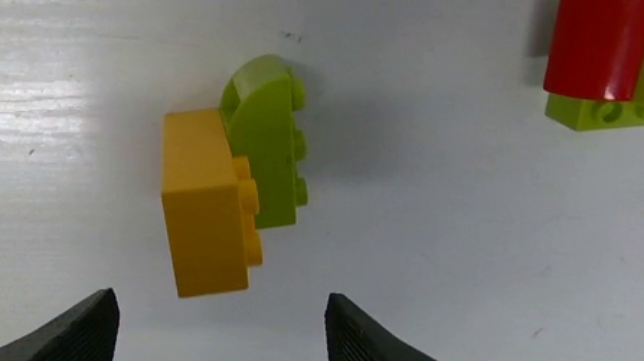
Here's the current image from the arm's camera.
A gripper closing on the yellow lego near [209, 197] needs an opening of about 24 mm.
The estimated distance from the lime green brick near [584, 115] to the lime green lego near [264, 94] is 109 mm.
